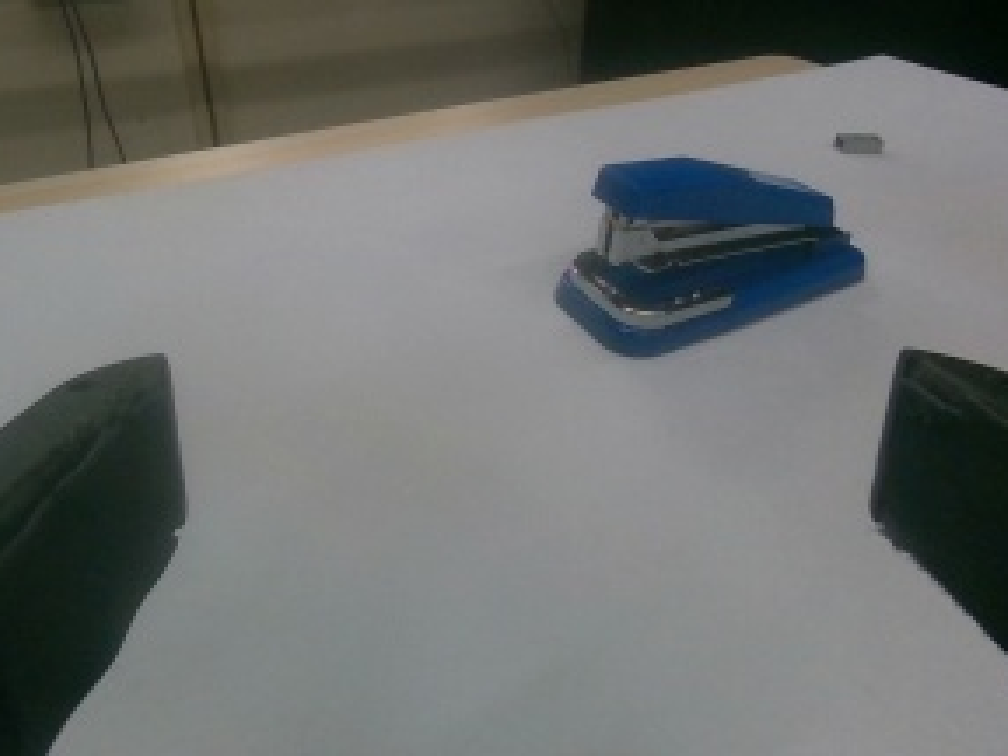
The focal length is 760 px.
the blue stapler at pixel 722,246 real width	7 cm
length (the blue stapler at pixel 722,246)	11 cm
